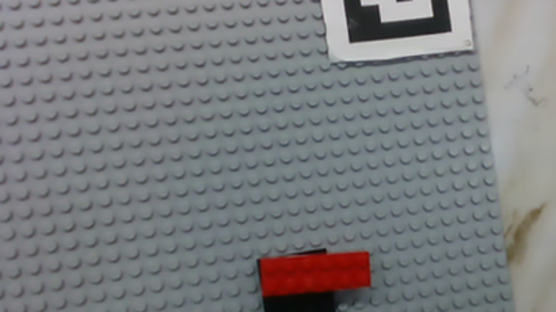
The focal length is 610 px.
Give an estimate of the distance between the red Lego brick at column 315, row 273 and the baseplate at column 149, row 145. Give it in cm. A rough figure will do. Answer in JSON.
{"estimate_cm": 9}

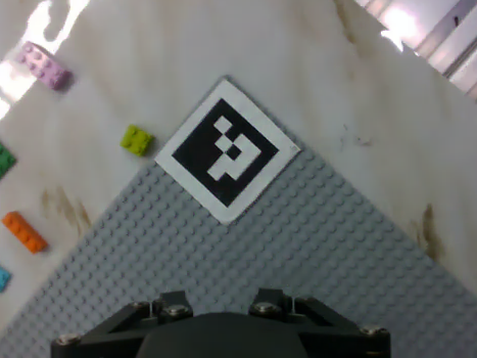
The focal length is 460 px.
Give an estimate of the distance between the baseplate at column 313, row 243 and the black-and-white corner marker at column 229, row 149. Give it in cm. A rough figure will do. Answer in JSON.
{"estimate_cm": 8}

